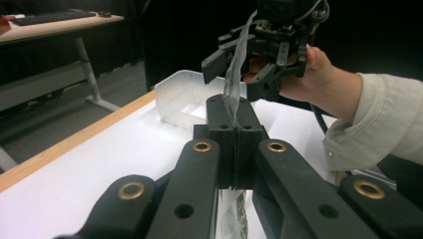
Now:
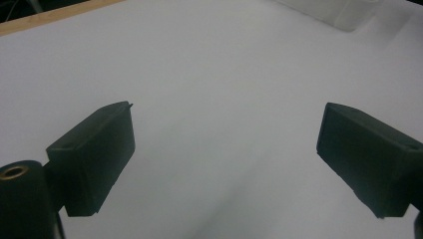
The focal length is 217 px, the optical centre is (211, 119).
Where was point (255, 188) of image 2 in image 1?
out of view
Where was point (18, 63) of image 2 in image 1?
out of view
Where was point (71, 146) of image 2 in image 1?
on the gripper
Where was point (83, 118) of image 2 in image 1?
out of view
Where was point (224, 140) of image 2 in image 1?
out of view
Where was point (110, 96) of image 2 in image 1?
out of view
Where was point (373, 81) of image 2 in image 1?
hidden
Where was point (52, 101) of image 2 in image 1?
out of view
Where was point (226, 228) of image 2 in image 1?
out of view
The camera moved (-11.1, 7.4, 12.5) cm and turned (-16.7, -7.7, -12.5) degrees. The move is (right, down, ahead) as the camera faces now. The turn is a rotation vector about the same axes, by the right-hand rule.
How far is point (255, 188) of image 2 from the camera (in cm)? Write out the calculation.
Same point in image 1: out of view, so can't triangulate
Depth ≈ 17.6 cm
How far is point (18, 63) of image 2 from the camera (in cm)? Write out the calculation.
Same point in image 1: out of view, so can't triangulate
Depth ≈ 24.4 cm
